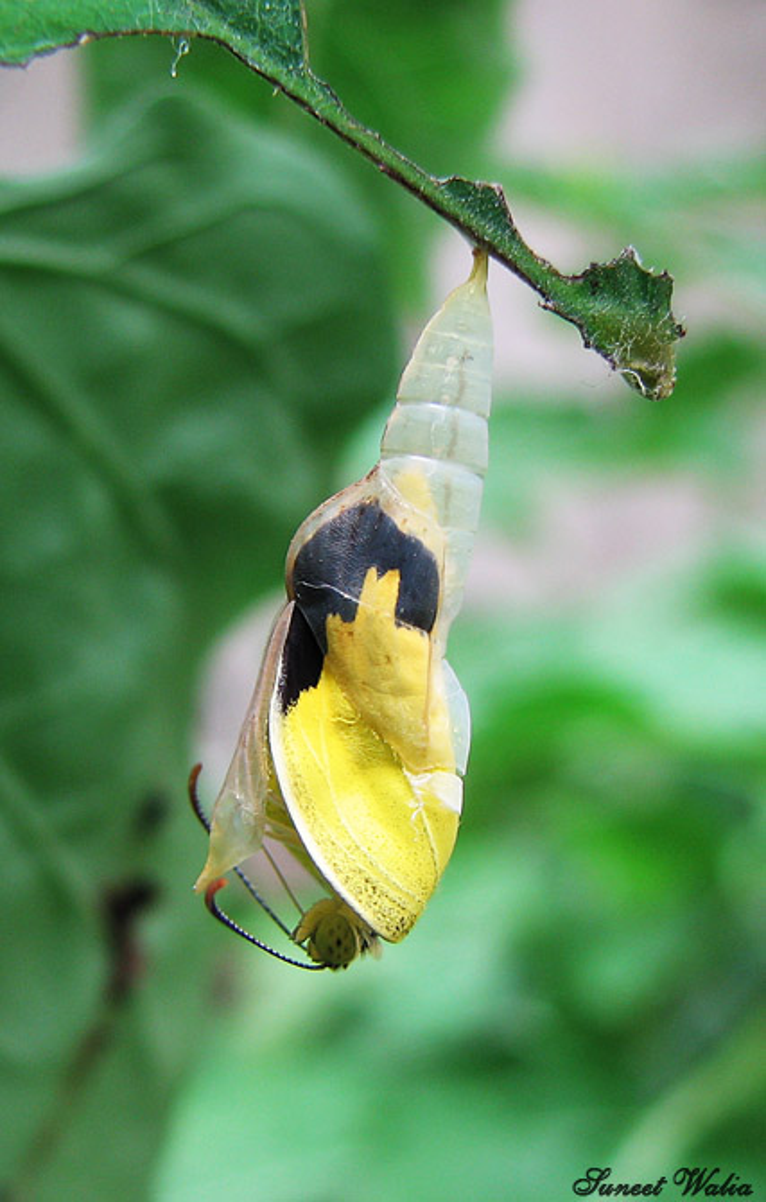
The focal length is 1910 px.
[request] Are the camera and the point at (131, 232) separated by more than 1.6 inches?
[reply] Yes.
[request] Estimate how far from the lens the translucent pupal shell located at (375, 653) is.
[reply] Close to 8.2 centimetres.
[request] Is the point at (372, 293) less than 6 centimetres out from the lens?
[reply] No.
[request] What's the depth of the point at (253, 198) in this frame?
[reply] Maybe 9.7 centimetres.
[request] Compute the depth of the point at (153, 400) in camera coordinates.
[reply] I'd say 9.7 centimetres.
